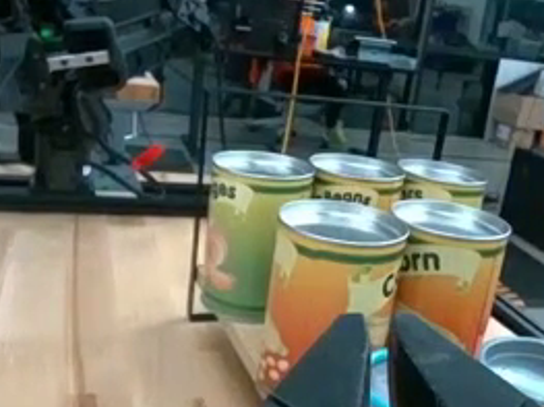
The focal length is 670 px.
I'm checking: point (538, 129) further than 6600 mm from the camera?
no
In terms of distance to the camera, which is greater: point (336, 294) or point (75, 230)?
Point (75, 230) is the more distant one.
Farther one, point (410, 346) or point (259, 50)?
Point (259, 50), it's more distant.
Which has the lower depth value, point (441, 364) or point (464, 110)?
Looks like point (441, 364).
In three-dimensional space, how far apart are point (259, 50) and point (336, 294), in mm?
I get 3966 mm.
